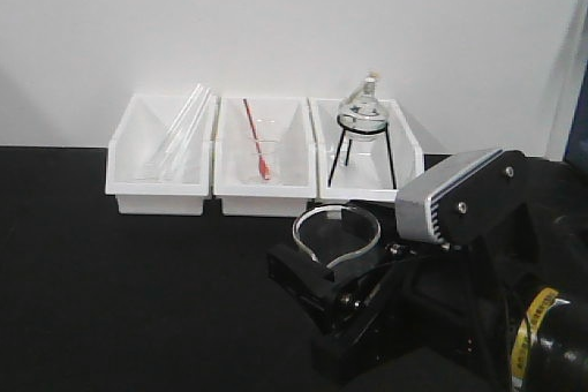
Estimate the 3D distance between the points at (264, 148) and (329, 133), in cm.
12.1
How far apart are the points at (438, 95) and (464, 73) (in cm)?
5.7
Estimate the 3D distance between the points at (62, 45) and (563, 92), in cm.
87.9
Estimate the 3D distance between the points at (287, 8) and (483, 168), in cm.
71.0
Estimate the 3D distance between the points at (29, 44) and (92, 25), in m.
0.123
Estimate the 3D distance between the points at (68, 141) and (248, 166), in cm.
35.3
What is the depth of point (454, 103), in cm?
103.2
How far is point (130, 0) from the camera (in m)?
0.961
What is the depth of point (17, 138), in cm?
108.0
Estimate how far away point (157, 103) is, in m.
1.028
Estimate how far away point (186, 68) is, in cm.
101.1
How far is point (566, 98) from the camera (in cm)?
99.1
